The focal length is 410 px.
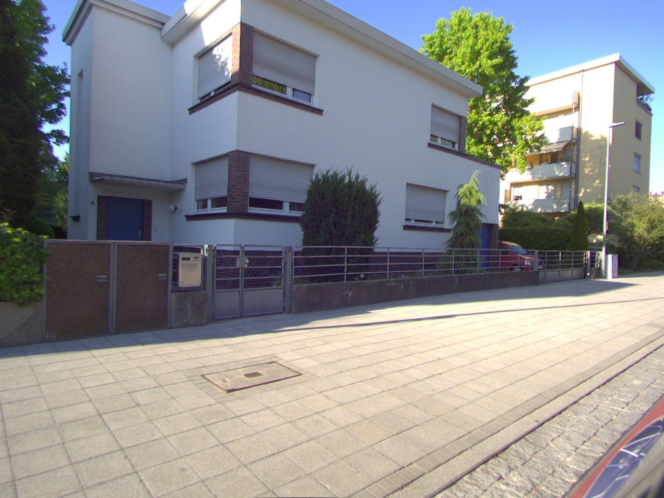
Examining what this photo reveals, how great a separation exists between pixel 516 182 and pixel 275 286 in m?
36.5

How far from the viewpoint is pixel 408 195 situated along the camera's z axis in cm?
1516

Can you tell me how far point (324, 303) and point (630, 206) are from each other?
29.5 m

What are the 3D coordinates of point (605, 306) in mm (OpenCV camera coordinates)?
(6660, 1354, 10639)

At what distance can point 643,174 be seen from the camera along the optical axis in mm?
38004

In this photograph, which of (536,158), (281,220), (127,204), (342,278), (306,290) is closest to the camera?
(306,290)

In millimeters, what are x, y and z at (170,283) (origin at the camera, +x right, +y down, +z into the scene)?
(-2385, 485, 5920)

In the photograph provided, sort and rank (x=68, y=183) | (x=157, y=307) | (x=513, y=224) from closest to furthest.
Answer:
(x=157, y=307), (x=68, y=183), (x=513, y=224)

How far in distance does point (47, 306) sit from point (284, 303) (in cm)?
382

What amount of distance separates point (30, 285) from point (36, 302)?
224 mm

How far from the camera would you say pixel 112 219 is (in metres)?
12.0

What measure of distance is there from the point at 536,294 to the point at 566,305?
4.44 ft

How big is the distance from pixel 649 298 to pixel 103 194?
1643 centimetres

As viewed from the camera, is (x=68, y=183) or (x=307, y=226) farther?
(x=68, y=183)

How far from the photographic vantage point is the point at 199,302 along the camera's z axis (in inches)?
246

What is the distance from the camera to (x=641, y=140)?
122 ft

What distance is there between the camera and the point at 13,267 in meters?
4.53

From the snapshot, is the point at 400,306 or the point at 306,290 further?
the point at 400,306

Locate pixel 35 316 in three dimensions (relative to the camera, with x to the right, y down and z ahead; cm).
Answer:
(-361, 79, 478)

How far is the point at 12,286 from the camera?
4.54 m

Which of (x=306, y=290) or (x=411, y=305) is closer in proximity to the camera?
(x=306, y=290)

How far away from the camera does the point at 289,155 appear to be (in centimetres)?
1117

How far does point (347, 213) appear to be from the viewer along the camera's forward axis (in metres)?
9.37
